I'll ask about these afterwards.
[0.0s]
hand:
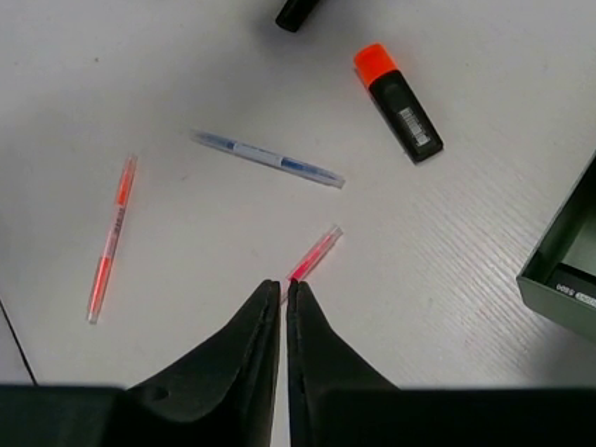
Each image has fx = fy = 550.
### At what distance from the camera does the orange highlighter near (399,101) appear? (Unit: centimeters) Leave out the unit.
40.6

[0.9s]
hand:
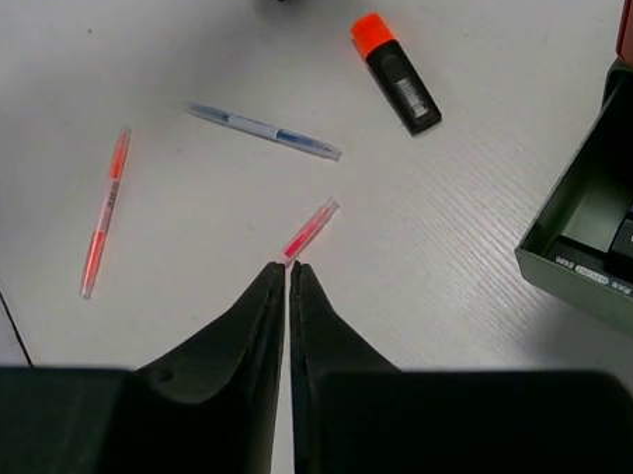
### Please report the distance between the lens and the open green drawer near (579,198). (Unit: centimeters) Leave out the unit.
25.5

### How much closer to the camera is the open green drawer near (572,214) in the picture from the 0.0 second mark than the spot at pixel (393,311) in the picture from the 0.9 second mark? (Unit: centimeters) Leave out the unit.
12.1

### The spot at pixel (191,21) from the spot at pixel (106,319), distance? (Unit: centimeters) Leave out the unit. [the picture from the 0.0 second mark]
29.7

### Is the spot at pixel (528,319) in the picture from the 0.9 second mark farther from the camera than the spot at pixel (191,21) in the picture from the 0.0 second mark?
No

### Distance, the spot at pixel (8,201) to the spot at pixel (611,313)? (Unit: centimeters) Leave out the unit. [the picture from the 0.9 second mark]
51.1

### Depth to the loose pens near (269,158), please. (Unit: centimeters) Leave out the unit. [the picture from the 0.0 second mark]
44.3

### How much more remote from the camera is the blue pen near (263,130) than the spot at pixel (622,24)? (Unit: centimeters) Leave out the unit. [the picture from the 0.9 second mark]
24.5

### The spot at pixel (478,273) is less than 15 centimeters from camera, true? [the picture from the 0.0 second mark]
No

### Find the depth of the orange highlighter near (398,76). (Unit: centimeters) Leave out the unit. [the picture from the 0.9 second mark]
39.3

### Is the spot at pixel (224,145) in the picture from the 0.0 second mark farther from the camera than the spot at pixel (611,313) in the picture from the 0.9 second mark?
Yes

